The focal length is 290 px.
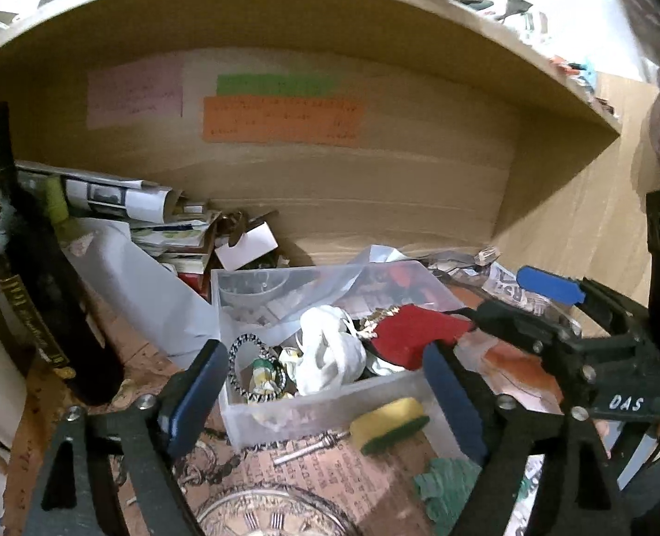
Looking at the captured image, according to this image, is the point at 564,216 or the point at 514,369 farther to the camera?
the point at 564,216

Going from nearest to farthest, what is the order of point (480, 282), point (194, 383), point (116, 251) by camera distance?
point (194, 383) → point (116, 251) → point (480, 282)

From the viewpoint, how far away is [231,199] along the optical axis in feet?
1.206

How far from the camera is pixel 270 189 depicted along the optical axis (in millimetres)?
376

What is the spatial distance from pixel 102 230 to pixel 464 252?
575mm

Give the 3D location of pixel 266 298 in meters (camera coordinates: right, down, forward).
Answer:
(-0.076, 0.037, 0.340)

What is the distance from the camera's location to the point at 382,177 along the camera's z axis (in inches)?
16.00

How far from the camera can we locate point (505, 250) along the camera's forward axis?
19.01 inches

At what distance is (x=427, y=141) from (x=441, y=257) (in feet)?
0.704

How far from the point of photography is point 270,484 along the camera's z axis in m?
0.175

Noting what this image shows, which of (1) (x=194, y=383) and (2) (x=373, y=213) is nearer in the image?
(1) (x=194, y=383)

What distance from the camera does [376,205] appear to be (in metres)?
0.429

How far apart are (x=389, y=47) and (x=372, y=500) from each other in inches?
16.55

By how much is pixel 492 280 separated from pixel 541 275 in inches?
14.09

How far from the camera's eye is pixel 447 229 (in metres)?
0.487

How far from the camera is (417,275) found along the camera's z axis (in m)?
0.364

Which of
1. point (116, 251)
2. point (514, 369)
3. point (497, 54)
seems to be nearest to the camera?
point (497, 54)

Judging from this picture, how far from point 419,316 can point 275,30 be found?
1.014ft

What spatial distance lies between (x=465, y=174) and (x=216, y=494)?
53.9cm

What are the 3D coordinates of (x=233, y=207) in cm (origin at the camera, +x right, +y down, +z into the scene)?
(-13.3, -8.3, 37.4)

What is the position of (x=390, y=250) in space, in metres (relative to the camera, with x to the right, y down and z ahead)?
(0.100, -0.030, 0.465)

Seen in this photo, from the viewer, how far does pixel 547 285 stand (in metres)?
0.172

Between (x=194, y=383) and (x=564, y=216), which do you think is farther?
(x=564, y=216)
